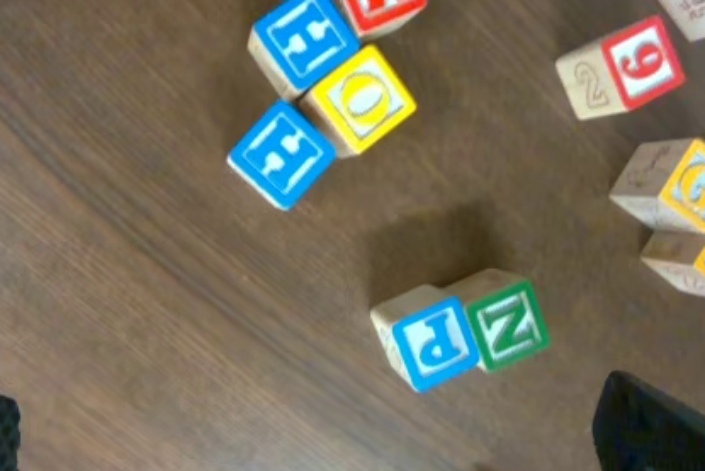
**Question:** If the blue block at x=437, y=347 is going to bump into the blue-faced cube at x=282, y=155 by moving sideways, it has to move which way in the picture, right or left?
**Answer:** left

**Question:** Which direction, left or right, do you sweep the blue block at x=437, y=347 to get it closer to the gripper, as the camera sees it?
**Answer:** left

